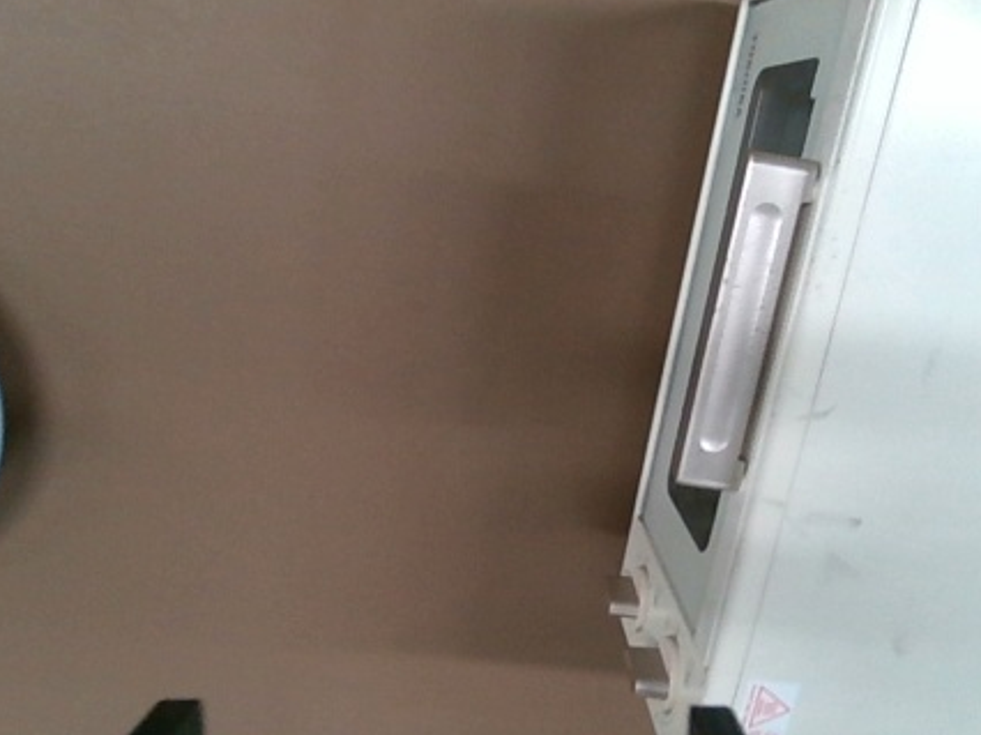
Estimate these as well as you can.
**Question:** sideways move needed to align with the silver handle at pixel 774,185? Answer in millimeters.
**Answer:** right 104 mm

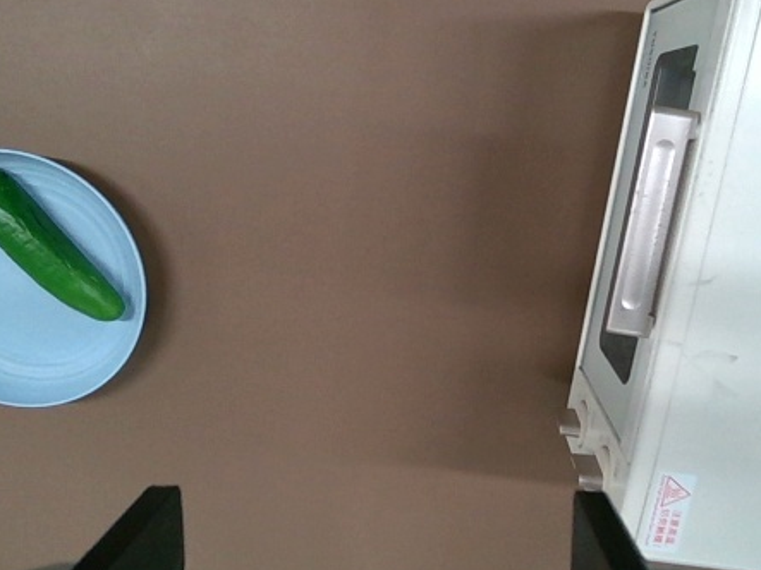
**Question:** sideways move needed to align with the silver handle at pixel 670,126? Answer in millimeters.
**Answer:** right 141 mm

